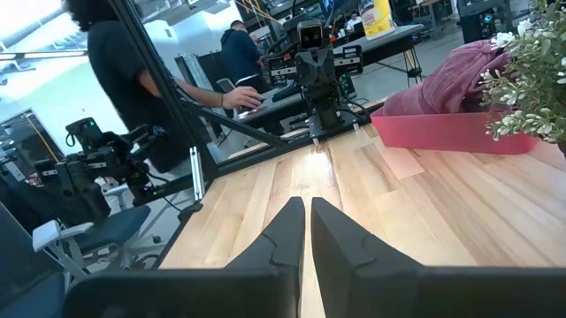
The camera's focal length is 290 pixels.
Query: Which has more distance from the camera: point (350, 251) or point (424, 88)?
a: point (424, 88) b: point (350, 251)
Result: a
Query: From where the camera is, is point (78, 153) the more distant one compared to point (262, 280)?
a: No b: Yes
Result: b
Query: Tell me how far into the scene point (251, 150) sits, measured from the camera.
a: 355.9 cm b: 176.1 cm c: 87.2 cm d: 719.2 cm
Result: c
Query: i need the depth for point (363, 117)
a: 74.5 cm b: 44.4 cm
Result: a
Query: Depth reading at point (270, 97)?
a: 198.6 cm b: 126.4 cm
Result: b
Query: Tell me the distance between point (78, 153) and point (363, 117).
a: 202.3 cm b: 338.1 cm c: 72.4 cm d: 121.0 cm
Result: c
